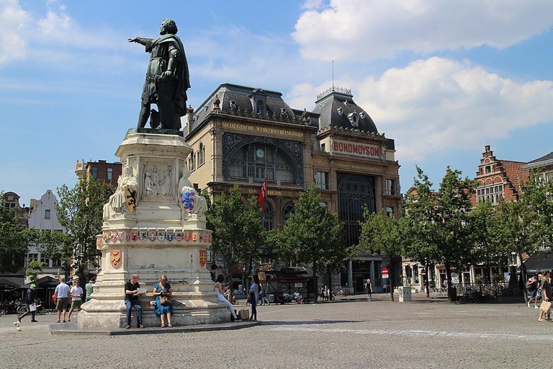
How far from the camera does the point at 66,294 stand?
66.9 feet

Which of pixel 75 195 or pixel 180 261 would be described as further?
pixel 75 195

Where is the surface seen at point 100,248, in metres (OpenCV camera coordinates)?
(-5.04, 1.82, 16.55)

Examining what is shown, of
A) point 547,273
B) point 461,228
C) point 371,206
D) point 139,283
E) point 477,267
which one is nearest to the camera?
point 139,283

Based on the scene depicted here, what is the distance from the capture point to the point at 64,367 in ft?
30.2

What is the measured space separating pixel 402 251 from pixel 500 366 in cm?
3008

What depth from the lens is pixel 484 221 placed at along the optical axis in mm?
36781

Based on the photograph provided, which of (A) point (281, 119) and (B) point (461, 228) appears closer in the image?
(B) point (461, 228)

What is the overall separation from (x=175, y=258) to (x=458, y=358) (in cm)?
879

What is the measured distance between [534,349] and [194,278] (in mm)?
8797

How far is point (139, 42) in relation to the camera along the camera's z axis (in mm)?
18484

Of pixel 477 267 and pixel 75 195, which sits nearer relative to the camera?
pixel 75 195

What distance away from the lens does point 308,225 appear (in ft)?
151

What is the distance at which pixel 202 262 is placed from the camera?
646 inches

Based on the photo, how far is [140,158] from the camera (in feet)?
54.7

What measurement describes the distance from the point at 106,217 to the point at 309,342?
24.8ft

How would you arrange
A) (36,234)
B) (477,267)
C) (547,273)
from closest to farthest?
1. (547,273)
2. (36,234)
3. (477,267)

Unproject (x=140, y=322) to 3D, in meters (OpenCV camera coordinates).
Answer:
(-3.43, 3.48, 14.59)

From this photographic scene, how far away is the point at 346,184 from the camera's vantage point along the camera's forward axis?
67562 millimetres

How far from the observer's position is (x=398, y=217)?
70062 millimetres

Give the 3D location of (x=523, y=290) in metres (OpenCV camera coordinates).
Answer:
(15.59, 6.67, 36.56)

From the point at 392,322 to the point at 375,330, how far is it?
3.86 meters

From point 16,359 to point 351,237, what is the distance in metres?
57.8
